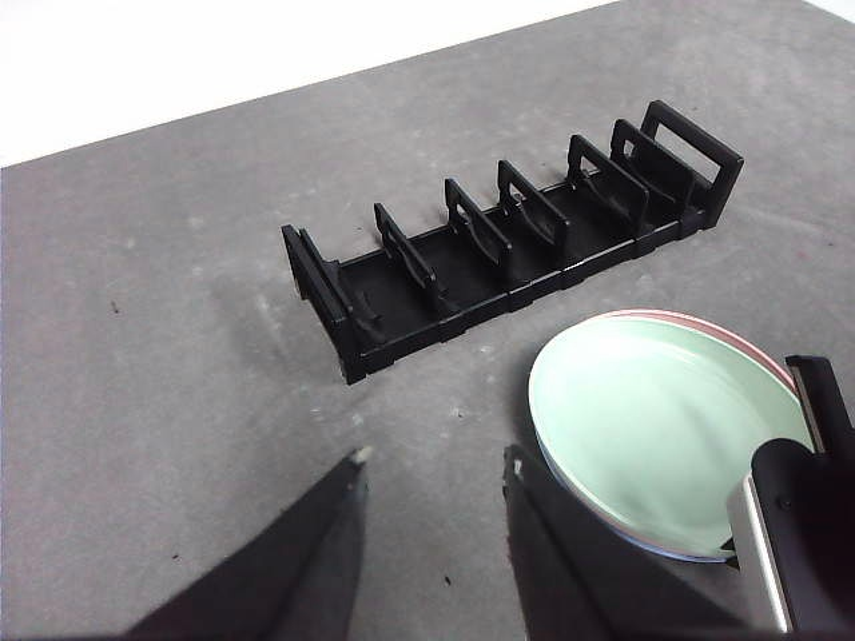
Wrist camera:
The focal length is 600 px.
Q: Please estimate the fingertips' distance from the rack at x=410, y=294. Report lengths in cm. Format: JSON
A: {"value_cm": 42.1}
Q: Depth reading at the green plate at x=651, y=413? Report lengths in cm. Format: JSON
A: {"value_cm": 46.6}
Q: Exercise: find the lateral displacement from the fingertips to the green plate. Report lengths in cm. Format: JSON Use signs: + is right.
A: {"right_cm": 16.2}
